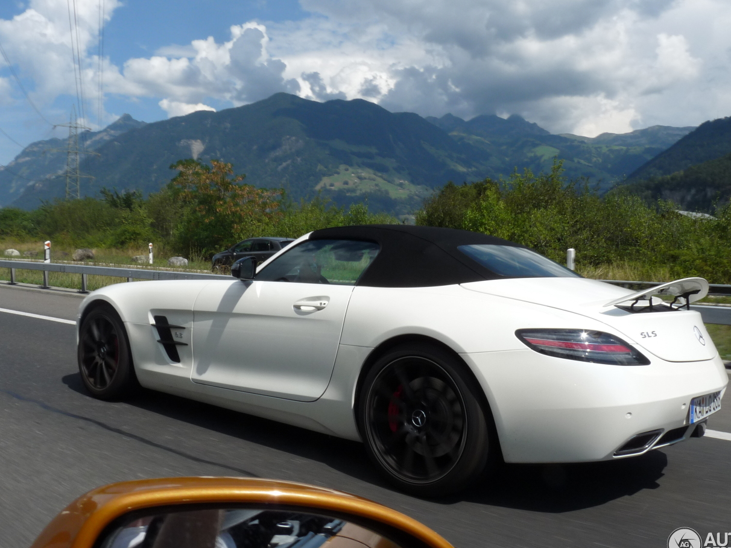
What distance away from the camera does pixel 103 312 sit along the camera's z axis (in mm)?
5127

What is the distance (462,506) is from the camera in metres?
3.23

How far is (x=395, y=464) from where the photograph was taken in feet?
11.1

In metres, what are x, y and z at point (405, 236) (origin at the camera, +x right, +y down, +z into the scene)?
(0.24, -0.22, 3.91)

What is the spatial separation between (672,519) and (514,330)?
45.1 inches

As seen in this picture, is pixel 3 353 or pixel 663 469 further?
pixel 3 353

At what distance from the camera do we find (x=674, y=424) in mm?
3072

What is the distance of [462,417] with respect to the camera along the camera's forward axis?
3.17 metres

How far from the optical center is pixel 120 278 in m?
17.4

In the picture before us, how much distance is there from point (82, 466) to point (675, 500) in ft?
10.4

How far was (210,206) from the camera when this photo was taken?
32.1m

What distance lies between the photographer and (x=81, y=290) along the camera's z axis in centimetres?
1475

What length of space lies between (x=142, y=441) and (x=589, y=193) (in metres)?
26.8

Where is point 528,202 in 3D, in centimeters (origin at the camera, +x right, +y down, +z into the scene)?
(782, -341, 3188)

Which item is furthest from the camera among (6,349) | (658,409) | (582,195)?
(582,195)

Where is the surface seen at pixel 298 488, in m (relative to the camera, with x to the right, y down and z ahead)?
(-0.14, 0.43, 1.35)

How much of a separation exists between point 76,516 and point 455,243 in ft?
9.71

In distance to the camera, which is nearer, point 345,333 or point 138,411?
point 345,333

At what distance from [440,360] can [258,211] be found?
94.3ft

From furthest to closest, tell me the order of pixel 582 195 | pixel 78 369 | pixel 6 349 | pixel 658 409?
pixel 582 195, pixel 6 349, pixel 78 369, pixel 658 409

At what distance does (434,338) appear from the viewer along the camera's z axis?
3.30 meters

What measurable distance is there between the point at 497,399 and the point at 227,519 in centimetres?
206

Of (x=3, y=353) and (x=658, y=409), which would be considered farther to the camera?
(x=3, y=353)
